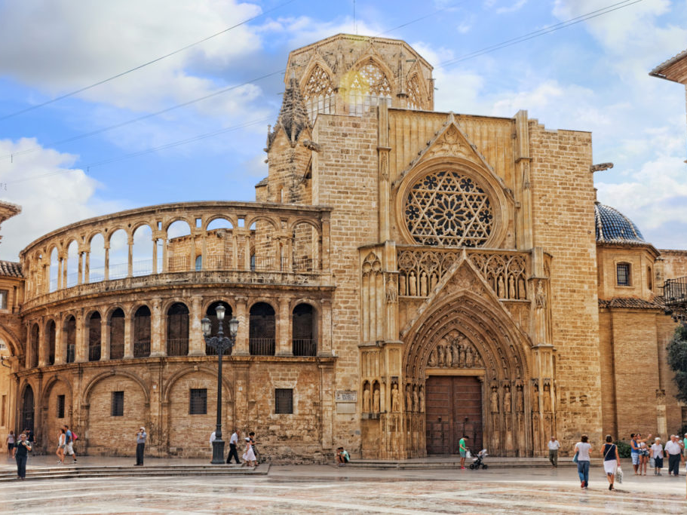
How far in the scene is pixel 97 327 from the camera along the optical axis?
124 feet

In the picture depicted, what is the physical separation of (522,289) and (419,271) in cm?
434

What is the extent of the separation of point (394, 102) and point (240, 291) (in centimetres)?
1429

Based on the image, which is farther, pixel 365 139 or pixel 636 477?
pixel 365 139

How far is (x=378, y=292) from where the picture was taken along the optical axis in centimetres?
3340

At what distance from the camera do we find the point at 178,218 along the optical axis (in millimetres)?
34014

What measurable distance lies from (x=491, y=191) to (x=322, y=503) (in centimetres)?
2222

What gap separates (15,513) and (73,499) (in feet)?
9.19

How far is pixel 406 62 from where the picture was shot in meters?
43.4

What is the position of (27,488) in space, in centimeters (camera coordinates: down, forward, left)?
(551, 2094, 755)

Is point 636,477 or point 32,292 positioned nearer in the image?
point 636,477

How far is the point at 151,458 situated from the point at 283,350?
6.24 metres

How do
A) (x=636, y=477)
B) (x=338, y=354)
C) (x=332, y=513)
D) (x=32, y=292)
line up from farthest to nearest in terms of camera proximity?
(x=32, y=292)
(x=338, y=354)
(x=636, y=477)
(x=332, y=513)

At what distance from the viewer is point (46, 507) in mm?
15715

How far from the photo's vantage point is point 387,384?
3259cm

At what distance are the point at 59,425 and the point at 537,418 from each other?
19253 millimetres

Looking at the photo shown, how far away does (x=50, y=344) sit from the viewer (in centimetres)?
3931

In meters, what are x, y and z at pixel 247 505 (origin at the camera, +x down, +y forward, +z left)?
(4.50, 15.89, 1.74)

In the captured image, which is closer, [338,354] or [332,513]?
[332,513]

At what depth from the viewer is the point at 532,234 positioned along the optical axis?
3564cm

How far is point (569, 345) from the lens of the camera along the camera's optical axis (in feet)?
116

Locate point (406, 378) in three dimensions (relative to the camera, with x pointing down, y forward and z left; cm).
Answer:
(459, 3334, -238)

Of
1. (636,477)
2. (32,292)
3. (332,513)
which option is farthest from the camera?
(32,292)
